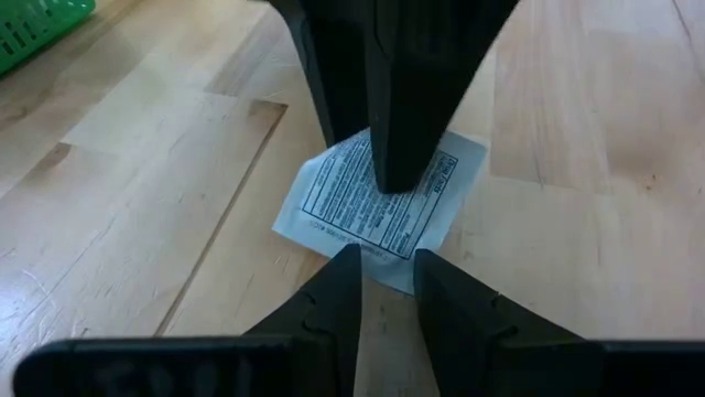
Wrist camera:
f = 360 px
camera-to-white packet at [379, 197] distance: 0.107 m.
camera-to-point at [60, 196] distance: 0.133 m.
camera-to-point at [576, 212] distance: 0.122 m.
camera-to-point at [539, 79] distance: 0.162 m.
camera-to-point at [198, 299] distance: 0.109 m.
